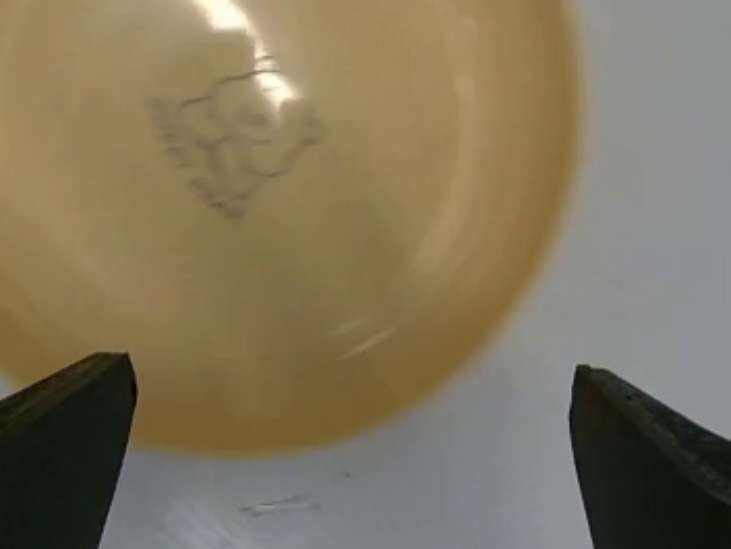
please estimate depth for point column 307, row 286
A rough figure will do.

26 centimetres

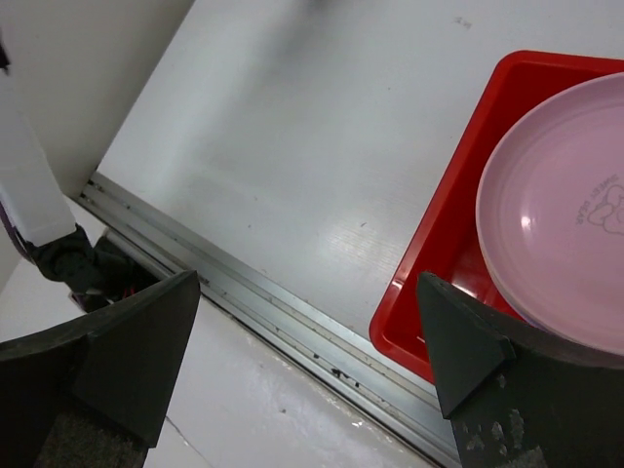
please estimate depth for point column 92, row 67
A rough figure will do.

69 centimetres

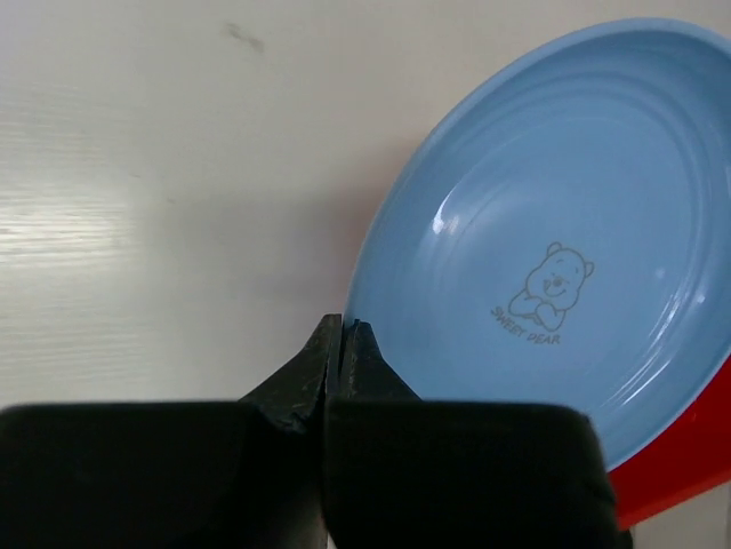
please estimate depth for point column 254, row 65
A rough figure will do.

29 centimetres

